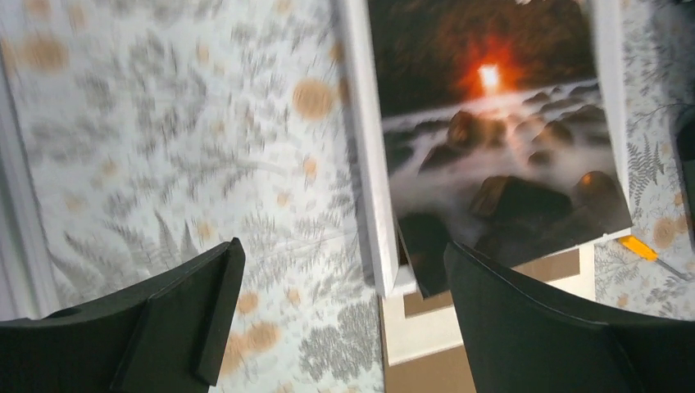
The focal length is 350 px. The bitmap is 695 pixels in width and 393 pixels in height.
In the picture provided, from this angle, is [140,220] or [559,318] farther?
[140,220]

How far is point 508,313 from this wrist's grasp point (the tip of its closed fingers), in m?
0.074

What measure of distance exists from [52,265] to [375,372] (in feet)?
1.075

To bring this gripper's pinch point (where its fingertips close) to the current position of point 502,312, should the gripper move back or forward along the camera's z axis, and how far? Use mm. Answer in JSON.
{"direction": "back", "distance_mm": 56}

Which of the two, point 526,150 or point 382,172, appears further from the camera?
point 526,150

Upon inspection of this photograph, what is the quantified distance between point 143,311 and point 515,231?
39.7 cm

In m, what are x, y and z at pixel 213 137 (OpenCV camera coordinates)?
(-0.125, -0.058, 0.324)

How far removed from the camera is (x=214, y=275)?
11.7cm

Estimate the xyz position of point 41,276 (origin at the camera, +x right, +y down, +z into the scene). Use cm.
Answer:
(-26.1, 6.5, 29.6)

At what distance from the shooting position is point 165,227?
0.319m

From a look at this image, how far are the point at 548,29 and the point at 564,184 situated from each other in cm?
18.7

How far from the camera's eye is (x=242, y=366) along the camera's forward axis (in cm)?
34.8

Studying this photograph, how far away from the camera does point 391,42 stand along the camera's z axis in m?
0.363

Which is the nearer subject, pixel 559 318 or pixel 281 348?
pixel 559 318

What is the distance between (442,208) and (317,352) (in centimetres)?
20.3

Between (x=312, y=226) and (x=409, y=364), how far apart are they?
197mm

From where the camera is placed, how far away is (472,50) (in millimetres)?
391

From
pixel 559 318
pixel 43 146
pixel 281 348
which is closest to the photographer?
pixel 559 318

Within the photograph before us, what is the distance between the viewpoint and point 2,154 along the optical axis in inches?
11.11

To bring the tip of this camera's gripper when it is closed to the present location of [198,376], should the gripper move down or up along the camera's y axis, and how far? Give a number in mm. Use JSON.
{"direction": "down", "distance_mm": 35}

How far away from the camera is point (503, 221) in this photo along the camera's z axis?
0.396 meters

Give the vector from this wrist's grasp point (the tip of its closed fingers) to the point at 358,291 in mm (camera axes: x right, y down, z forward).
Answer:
(12, 79, 228)

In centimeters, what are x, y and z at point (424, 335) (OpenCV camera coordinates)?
(8.6, 15.4, 40.1)

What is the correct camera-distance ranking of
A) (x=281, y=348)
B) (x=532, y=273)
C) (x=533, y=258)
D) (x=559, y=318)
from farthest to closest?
(x=532, y=273)
(x=533, y=258)
(x=281, y=348)
(x=559, y=318)

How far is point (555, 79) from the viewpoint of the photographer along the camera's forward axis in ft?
1.379

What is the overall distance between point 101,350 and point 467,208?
370mm

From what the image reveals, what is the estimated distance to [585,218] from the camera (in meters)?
0.419
